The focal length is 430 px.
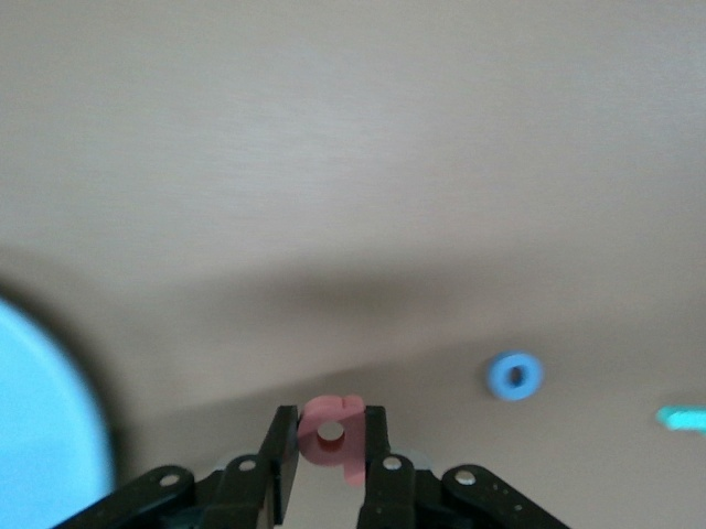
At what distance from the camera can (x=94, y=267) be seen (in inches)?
7.88

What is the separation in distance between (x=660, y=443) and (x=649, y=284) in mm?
90

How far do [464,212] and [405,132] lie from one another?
4.8 cm

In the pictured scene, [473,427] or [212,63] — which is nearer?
[212,63]

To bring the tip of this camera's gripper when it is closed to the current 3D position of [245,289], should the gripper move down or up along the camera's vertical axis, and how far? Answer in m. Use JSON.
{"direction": "up", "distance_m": 0.053}

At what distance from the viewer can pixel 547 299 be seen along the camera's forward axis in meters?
0.220

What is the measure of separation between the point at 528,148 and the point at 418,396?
0.136 meters

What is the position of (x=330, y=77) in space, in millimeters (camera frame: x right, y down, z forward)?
(-12, -90, 199)

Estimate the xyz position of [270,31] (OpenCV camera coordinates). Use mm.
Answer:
(-39, -109, 194)

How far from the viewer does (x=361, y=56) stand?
0.199 m

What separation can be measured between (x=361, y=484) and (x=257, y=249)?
0.113 m

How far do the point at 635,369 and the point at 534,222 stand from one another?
3.95 inches

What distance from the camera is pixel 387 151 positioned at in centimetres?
20.5

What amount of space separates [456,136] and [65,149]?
0.182 m

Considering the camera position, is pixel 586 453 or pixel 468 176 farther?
pixel 586 453

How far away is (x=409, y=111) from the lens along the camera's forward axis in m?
0.203

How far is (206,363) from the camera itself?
0.210m

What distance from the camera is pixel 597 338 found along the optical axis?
0.225m

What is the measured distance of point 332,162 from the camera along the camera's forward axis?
0.203 meters

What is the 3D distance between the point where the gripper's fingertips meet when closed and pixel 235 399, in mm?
70

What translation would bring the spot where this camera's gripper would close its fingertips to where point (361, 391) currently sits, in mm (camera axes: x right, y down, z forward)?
(13, 0, 53)

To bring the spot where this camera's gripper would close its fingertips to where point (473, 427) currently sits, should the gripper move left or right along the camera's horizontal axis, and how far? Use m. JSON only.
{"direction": "right", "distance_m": 0.072}

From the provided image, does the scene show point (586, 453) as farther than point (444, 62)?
Yes

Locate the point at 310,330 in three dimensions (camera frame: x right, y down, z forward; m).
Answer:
(-0.023, 0.030, 0.212)

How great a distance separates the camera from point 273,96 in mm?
198
